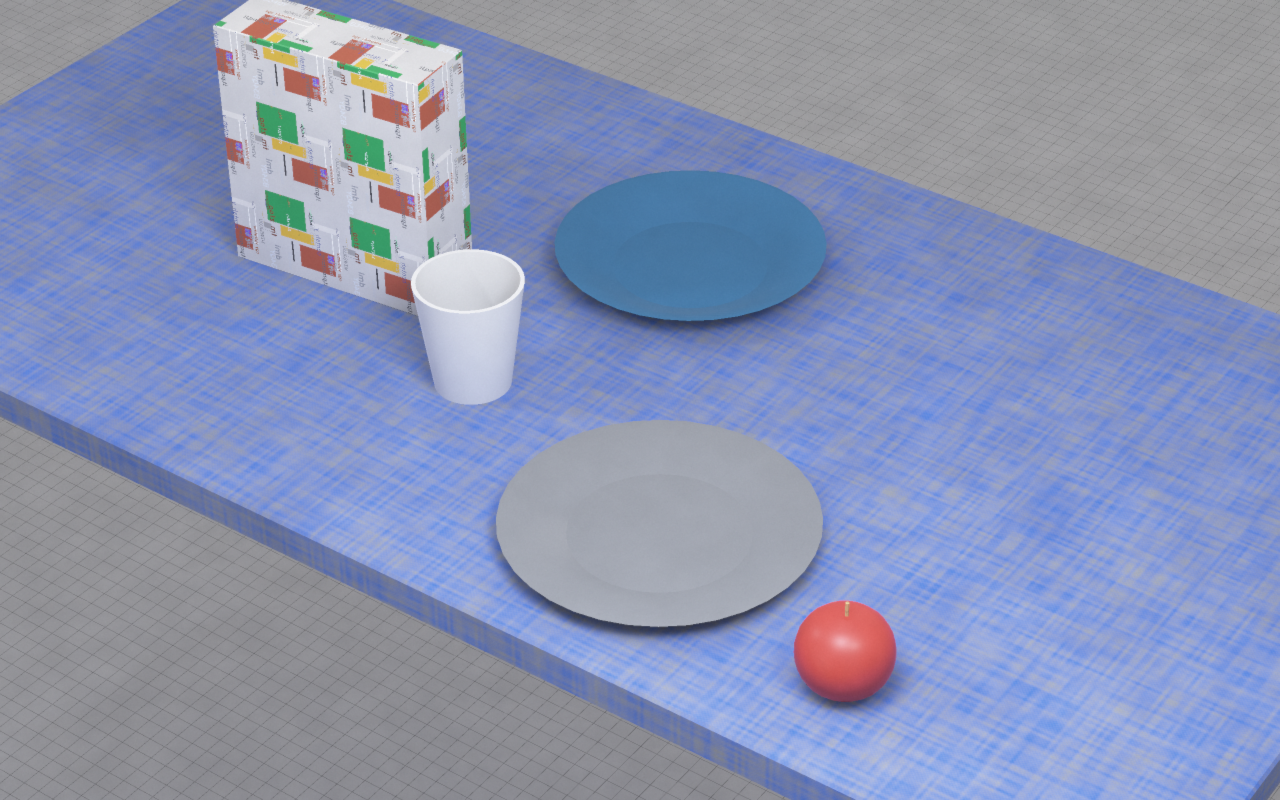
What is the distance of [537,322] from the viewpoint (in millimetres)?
2095

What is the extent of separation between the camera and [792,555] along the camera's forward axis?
6.087ft

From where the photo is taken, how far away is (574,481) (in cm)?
192.7

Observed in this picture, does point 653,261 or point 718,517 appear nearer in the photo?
point 718,517

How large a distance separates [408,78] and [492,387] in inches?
8.91

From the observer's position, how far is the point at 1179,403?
200.9cm

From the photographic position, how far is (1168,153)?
12.647 ft

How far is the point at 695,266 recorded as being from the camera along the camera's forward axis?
2146mm

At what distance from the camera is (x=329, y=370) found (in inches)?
80.61

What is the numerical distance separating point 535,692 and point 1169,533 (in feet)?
3.989

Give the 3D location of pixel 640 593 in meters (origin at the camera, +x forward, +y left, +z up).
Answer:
(1.838, 0.000, -0.126)

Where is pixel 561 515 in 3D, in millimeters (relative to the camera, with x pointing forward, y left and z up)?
(1902, 53, -78)

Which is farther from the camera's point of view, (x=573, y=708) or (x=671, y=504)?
(x=573, y=708)

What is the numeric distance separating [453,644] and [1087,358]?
1.170 m

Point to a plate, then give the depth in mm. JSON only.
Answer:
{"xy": [659, 523], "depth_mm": 1897}

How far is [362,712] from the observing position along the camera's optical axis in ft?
9.742

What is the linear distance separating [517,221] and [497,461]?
1.003ft

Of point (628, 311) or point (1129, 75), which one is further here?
point (1129, 75)
